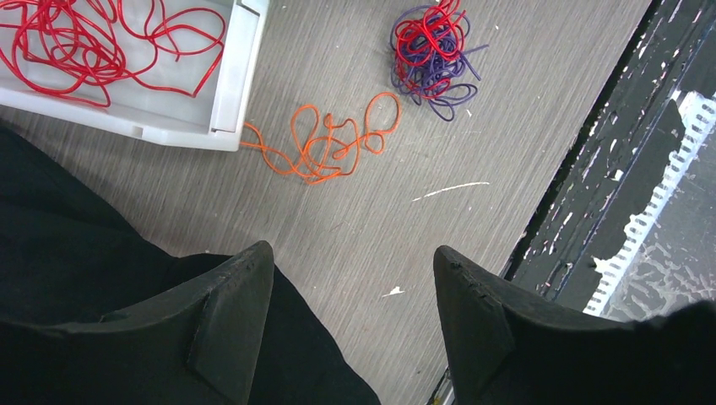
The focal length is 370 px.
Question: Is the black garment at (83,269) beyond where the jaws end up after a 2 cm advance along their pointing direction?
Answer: yes

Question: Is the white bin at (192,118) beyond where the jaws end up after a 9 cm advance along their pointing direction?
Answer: yes

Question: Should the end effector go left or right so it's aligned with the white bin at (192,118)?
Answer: It's left for the white bin at (192,118).

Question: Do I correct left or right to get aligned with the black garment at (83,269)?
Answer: Looks like left.

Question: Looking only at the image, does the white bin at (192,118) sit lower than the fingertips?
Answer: No.

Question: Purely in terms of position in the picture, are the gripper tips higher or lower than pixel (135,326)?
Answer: In the picture, the gripper tips appear higher than pixel (135,326).

